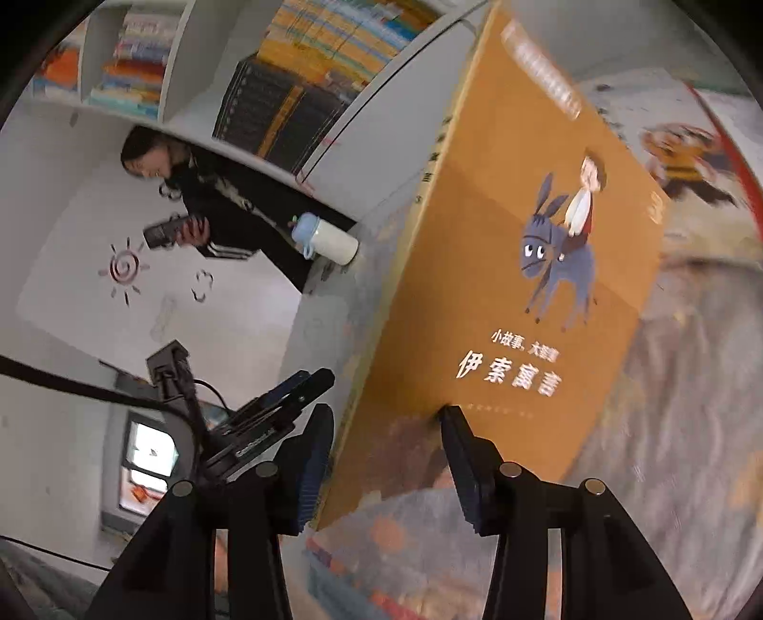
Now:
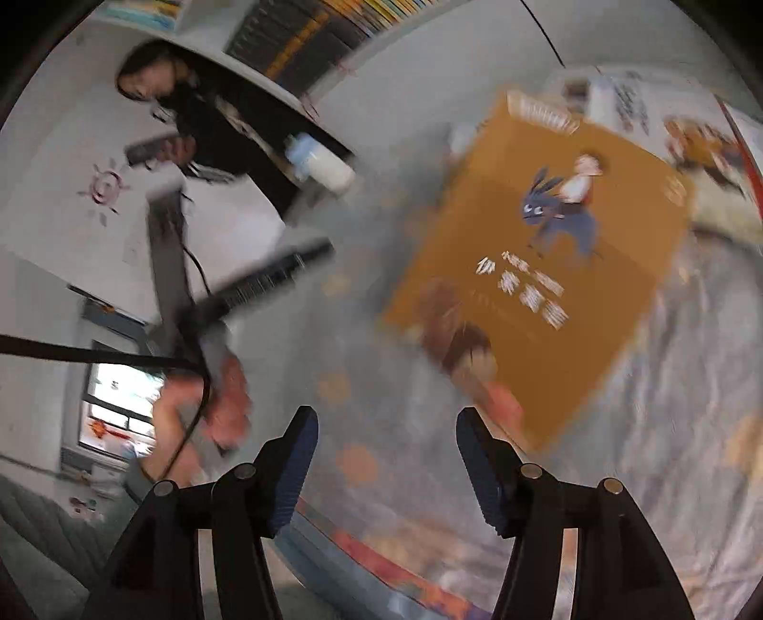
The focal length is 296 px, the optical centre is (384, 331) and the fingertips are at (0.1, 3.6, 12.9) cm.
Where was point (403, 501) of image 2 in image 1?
[429, 566]
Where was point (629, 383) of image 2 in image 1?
[628, 444]
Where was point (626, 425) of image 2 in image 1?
[626, 485]
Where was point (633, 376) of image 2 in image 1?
[632, 437]
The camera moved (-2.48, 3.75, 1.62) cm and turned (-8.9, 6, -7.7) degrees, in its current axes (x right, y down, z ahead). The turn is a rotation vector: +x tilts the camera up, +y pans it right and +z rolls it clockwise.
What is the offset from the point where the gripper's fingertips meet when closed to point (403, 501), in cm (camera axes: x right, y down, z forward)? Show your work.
Same point in image 1: (429, 566)
Lens distortion: large, but it mostly cancels out here
Without the rotation = (429, 566) rotated by (8.9, -6, 7.7) degrees = (369, 499)
Shift in x = 369 - 403 = -34 px
Pixels from centre = 369 - 384 = -15 px
Depth = (focal length * move right - pixels from centre * move ahead) / shift = (296 * (-2.48) - (-15) * 1.62) / (-34) = (-734.08 - (-24.3)) / (-34) = -709.78 / (-34) = 20.9 cm
Right of the camera ≈ 1.5 cm
Down from the camera ≈ 13.7 cm
From the fingertips = (right, down, depth) - fingertips = (1.5, 13.7, 20.9) - (0.1, 3.6, 12.9) = (1.4, 10.1, 8.0) cm
Between the fingers? no
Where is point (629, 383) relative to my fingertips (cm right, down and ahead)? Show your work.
Same point in image 1: (628, 444)
Lens distortion: large, but it mostly cancels out here
Without the rotation = (628, 444) rotated by (8.9, -6, 7.7) degrees = (558, 414)
Shift in x = 558 - 629 = -71 px
Pixels from centre = 558 - 384 = 174 px
Depth = (focal length * move right - pixels from centre * move ahead) / shift = (296 * (-2.48) - 174 * 1.62) / (-71) = (-734.08 - 281.88) / (-71) = -1015.96 / (-71) = 14.3 cm
Right of the camera ≈ 16.2 cm
Down from the camera ≈ 3.5 cm
From the fingertips = (right, down, depth) - fingertips = (16.2, 3.5, 14.3) - (0.1, 3.6, 12.9) = (16.1, -0.1, 1.4) cm
Between the fingers? no
